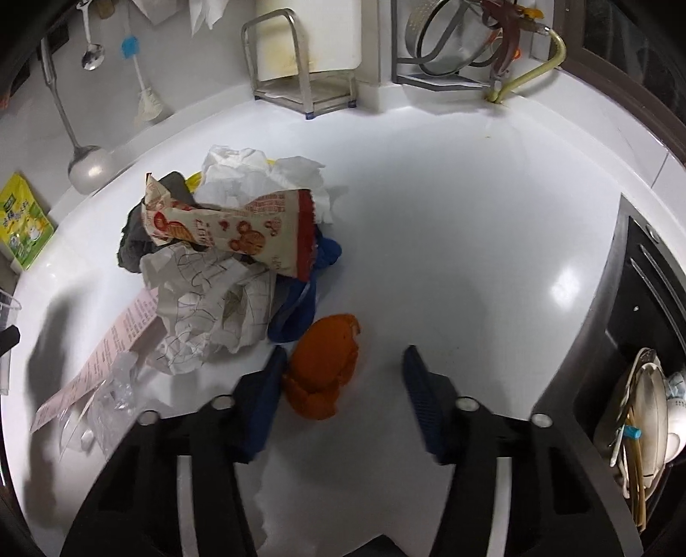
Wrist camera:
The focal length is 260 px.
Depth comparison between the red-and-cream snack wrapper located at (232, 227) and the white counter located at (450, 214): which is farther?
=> white counter
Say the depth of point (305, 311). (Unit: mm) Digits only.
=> 136
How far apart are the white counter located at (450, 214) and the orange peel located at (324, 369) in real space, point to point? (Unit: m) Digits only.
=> 0.146
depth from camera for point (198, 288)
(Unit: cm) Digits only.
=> 10.5
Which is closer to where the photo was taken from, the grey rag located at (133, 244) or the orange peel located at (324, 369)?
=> orange peel
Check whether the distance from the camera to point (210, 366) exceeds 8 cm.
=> yes
